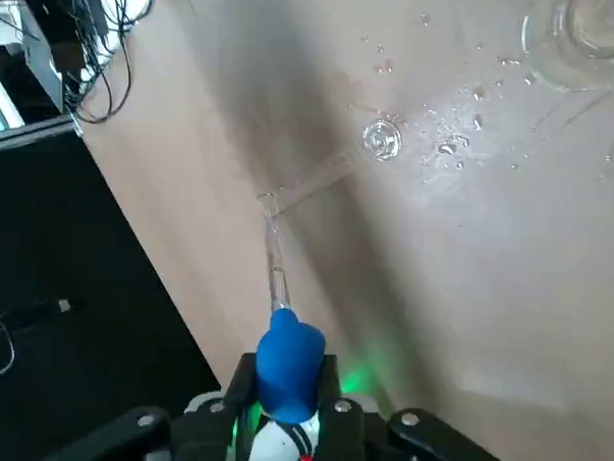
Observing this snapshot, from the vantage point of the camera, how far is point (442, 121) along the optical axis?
1.642 feet

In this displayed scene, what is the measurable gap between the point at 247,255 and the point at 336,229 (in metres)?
0.322

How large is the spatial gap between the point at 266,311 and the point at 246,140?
46.7 centimetres

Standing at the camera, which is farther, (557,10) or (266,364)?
(557,10)

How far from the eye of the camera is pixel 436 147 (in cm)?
52.1

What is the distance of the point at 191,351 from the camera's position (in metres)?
1.514

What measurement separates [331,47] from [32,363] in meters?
1.253

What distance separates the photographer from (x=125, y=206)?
135.3 centimetres

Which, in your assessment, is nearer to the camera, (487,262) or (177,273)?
(487,262)

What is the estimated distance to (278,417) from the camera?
135mm

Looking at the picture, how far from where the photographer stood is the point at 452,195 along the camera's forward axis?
21.13 inches

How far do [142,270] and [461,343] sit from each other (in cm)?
115.5

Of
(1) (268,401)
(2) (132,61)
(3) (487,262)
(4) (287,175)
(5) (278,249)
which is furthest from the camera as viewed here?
(2) (132,61)

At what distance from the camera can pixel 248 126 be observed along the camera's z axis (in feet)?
2.459

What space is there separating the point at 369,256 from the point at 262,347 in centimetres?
56.7

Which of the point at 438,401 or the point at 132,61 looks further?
the point at 132,61

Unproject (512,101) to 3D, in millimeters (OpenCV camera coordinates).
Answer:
(230, -144, 436)

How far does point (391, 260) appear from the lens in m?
0.664

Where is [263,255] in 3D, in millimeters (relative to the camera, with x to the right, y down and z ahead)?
(-101, 58, 920)

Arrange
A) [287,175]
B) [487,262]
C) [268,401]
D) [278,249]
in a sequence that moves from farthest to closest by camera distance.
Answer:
[278,249]
[287,175]
[487,262]
[268,401]

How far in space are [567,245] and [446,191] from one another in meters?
0.159

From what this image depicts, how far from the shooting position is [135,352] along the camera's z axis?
1.374 m

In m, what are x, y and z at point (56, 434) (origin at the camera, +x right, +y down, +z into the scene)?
(-0.764, 0.624, 1.200)
